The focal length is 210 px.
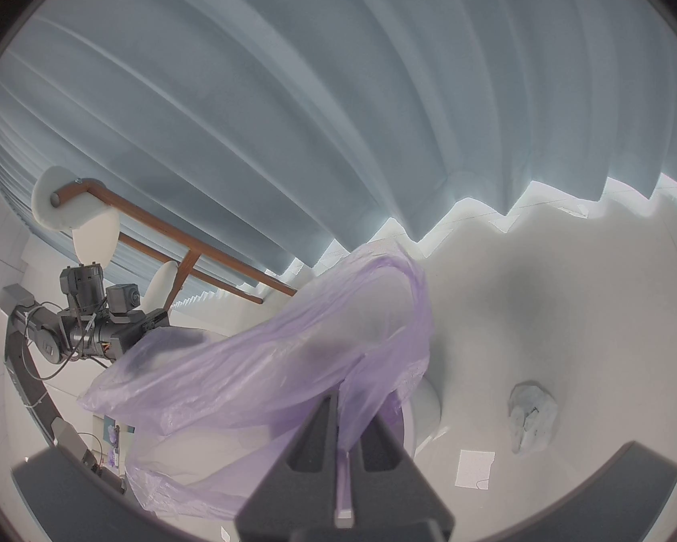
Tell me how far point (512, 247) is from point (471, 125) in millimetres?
259

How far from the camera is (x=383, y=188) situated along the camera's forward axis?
0.42 meters

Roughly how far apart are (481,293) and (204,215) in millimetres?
729

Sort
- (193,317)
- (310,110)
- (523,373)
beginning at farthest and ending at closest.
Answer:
1. (193,317)
2. (310,110)
3. (523,373)

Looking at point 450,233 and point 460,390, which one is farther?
point 450,233

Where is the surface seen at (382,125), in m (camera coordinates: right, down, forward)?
(0.075, -0.257, 0.321)

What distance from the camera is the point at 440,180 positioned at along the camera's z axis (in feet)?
1.35

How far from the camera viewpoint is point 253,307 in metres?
0.88

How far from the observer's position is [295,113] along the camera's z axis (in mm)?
348

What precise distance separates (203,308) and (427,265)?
5.045ft

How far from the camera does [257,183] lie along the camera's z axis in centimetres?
48.7

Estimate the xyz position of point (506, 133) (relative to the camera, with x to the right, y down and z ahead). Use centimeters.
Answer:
(29.1, -24.6, 26.2)

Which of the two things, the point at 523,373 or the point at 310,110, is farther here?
the point at 310,110

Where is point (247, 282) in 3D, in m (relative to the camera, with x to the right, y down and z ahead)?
(-0.407, 0.048, 0.882)

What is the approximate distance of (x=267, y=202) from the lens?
526 millimetres

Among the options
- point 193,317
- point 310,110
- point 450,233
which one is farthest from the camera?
point 193,317

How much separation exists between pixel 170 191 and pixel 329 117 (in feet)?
1.53

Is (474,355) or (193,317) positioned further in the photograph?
(193,317)

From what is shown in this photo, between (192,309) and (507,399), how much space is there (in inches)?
81.72

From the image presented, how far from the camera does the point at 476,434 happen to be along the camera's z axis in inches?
9.93

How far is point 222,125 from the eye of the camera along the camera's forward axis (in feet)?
1.06

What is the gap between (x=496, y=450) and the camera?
0.712ft

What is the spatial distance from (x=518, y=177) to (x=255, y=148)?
0.54m
